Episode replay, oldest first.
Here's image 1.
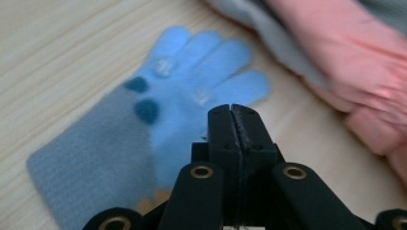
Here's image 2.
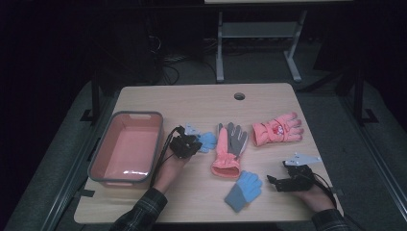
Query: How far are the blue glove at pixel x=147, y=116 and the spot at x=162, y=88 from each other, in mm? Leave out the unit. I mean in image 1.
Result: 19
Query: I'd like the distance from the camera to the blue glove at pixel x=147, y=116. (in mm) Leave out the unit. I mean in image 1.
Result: 149
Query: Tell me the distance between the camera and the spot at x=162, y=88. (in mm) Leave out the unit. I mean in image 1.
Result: 156
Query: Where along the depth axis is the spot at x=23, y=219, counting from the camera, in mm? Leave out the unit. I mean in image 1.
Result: 132
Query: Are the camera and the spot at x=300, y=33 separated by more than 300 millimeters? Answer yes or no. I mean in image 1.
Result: No.
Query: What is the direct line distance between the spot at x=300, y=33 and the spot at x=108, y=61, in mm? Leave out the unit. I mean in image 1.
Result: 113
